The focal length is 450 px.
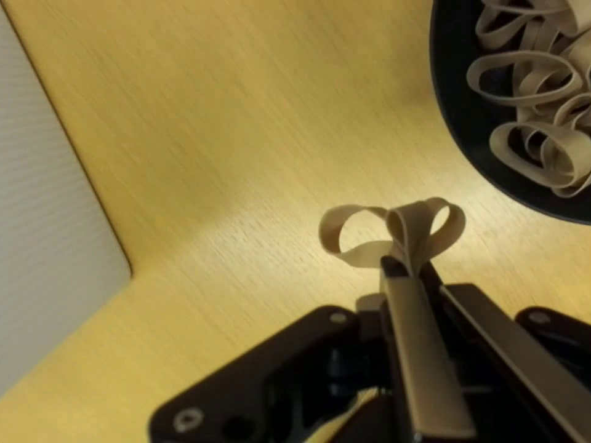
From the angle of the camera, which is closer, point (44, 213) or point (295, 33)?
point (295, 33)

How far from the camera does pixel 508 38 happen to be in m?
0.230

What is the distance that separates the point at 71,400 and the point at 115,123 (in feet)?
0.961

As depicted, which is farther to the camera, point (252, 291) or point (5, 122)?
point (252, 291)

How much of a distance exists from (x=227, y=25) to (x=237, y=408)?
253 millimetres

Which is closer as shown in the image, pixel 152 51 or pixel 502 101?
pixel 502 101

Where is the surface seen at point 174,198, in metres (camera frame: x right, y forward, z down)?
(-0.089, 0.340, -0.017)

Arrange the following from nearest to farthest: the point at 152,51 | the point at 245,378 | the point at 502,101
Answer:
the point at 245,378 < the point at 502,101 < the point at 152,51

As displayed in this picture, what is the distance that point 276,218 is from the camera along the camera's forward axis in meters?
0.323

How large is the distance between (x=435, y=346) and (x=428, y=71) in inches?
7.95

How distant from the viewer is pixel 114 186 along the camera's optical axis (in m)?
0.351

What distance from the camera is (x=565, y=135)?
20.0cm

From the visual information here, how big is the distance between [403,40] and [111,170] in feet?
0.748

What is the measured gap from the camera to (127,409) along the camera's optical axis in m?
0.442

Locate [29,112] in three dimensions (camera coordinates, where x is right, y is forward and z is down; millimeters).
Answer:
(-177, 316, -73)

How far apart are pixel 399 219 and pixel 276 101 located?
0.158m

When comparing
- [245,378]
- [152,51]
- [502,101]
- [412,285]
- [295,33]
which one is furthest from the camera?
[152,51]

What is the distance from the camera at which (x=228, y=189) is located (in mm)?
325

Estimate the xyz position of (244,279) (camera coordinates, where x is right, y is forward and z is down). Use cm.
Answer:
(-3.9, 35.0, 4.5)

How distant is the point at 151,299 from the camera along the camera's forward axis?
15.09 inches

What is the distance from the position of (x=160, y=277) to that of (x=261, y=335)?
9.4 centimetres

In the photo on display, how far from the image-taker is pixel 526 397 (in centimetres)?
8.4

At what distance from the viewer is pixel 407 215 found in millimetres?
158
